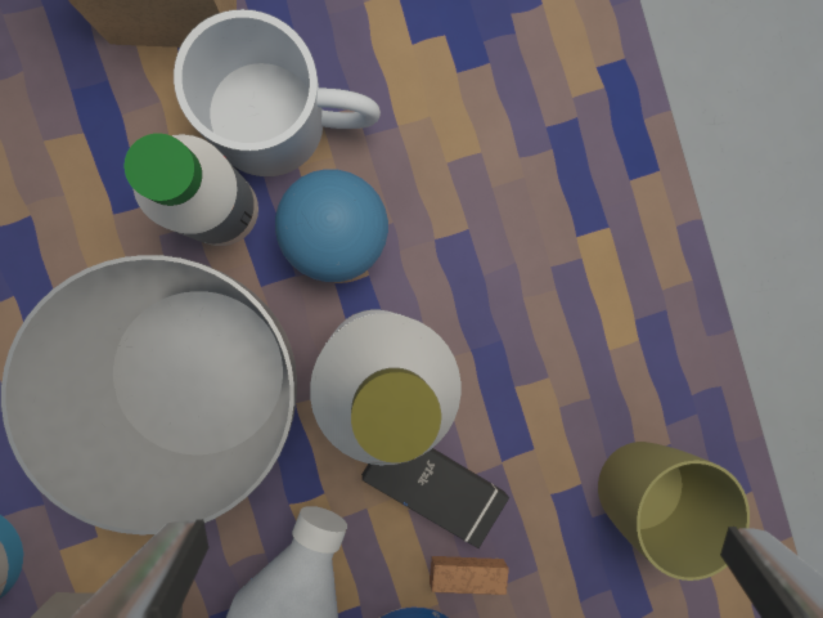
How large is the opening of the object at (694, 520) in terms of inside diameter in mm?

68

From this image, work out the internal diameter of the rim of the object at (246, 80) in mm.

67

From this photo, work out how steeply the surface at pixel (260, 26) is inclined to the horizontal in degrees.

89

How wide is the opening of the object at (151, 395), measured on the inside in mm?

133

